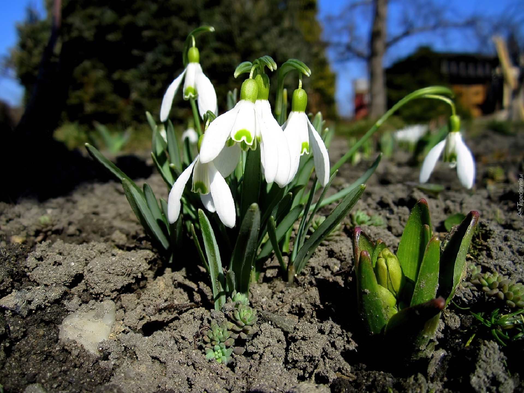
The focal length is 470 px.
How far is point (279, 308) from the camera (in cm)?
21.6
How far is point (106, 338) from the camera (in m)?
0.203
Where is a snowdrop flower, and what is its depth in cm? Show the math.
Pixel: (271, 139)
Endpoints: (259, 74), (281, 187)
Apparent span = √((281 − 259)² + (187 − 74)²) = 115 px
Real span ≈ 4.1 cm
Depth = focal length × real span / apparent span = 470 × 4.1 / 115 = 16.8 cm
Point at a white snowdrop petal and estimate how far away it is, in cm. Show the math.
Pixel: (279, 142)
Endpoints: (264, 99), (287, 183)
Apparent span = √((287 − 264)² + (183 − 99)²) = 87 px
Real span ≈ 3.1 cm
Depth = focal length × real span / apparent span = 470 × 3.1 / 87 = 16.7 cm
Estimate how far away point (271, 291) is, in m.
0.226
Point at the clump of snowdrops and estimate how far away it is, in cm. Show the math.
Pixel: (248, 175)
Endpoints: (141, 222), (447, 89)
Apparent span = √((447 − 141)² + (222 − 89)²) = 334 px
Real span ≈ 14.4 cm
Depth = focal length × real span / apparent span = 470 × 14.4 / 334 = 20.3 cm
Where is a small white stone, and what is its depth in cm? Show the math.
Pixel: (89, 326)
Endpoints: (60, 338), (115, 312)
Apparent span = √((115 − 60)² + (338 − 312)²) = 61 px
Real span ≈ 2.6 cm
Depth = focal length × real span / apparent span = 470 × 2.6 / 61 = 20.0 cm
